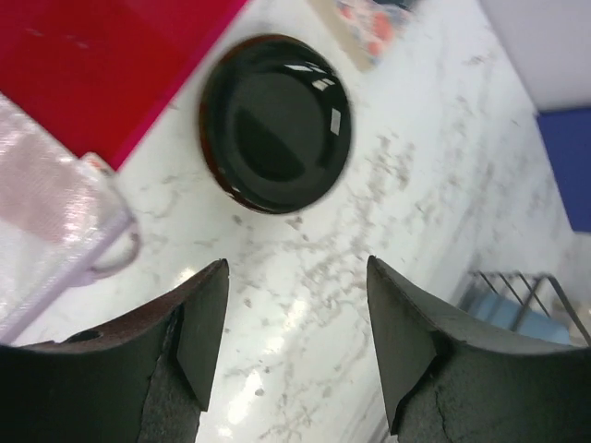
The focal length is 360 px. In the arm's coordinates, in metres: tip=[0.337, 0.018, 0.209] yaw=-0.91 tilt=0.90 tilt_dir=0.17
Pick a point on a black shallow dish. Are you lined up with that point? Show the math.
Black shallow dish: at (275, 111)
Spot straight below the gripper: (183, 222)
Offset right in the image ~ 0.081 m
Offset up in the image ~ 0.099 m
Image right, in the arm's axes = (cos(yaw), sin(yaw)) = (cos(-0.91), sin(-0.91)) = (0.614, -0.790)
Image up, in the arm's axes = (-sin(yaw), cos(yaw)) = (0.790, 0.614)
Move = offset right * image right + offset up * image up = 0.081 * (0.614, -0.790) + 0.099 * (0.790, 0.614) = (0.128, -0.003) m
Goal = tip + move = (0.337, 0.018) + (0.128, -0.003) = (0.465, 0.015) m
Length of the move = sqrt(0.128**2 + (-0.003)**2) = 0.128 m
Lined up (within 0.02 m)? 0.128 >= 0.02, so no
